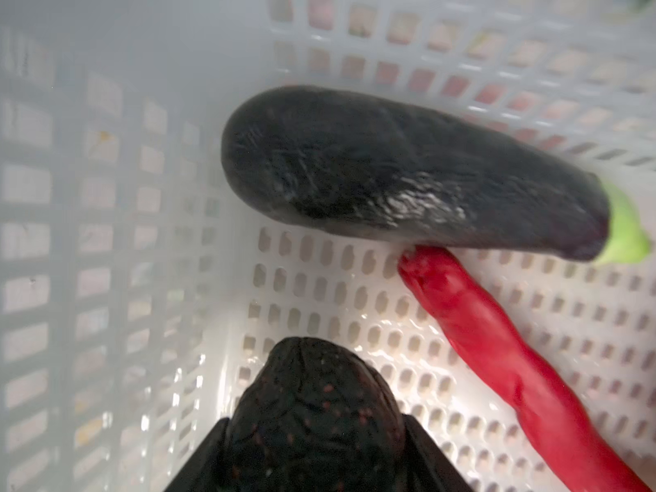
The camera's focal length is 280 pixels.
Input: Camera-to-spot at (80, 158) range?
1. 13.4 cm 2. 6.2 cm
Output: 2
Input: Tell me the distance from the viewpoint to the spot at (351, 410).
1. 6.6 cm 2. 4.2 cm
Output: 1
Input: How far off is the spot at (115, 241) from the spot at (235, 468)?
1. 6.2 cm 2. 10.7 cm 3. 2.1 cm 4. 3.6 cm
Output: 1
Input: Could you estimate how far the spot at (344, 451) is from the camera?
1. 1.5 cm 2. 3.0 cm 3. 6.0 cm
Output: 3
